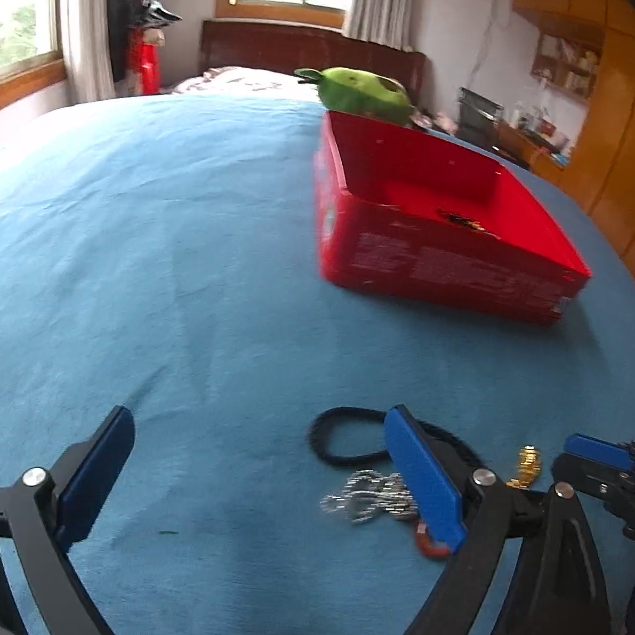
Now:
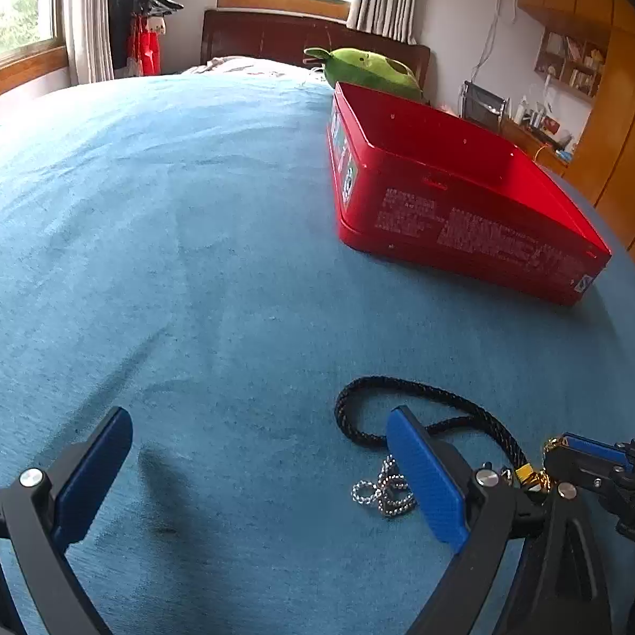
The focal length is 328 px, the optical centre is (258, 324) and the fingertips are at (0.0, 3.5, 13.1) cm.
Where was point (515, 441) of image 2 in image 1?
[480, 459]
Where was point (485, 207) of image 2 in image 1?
[456, 243]
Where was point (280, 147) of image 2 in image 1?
[271, 180]
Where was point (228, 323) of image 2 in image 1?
[219, 361]
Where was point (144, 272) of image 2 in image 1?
[146, 313]
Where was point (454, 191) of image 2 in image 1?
[425, 231]
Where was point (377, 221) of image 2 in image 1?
[354, 261]
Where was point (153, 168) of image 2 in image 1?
[151, 205]
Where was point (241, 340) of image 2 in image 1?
[230, 376]
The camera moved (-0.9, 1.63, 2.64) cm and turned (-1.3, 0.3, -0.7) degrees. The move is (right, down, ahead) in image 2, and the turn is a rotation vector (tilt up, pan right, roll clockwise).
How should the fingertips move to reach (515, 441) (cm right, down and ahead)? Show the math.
Same point in image 1: (480, 459)
Lens distortion: too large to triangulate
Estimated depth ≈ 12.7 cm
Right of the camera ≈ 13.8 cm
Down from the camera ≈ 6.3 cm
From the fingertips = (right, down, depth) - fingertips = (13.8, 6.3, 12.7) - (0.0, 3.5, 13.1) = (13.8, 2.8, -0.4) cm
Is that point where the fingertips would close? no
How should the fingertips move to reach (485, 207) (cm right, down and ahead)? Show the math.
Same point in image 1: (456, 243)
Lens distortion: too large to triangulate
Estimated depth ≈ 15.7 cm
Right of the camera ≈ 14.0 cm
Down from the camera ≈ -7.2 cm
From the fingertips = (right, down, depth) - fingertips = (14.0, -7.2, 15.7) - (0.0, 3.5, 13.1) = (14.0, -10.7, 2.6) cm
Is that point where the fingertips would close? no
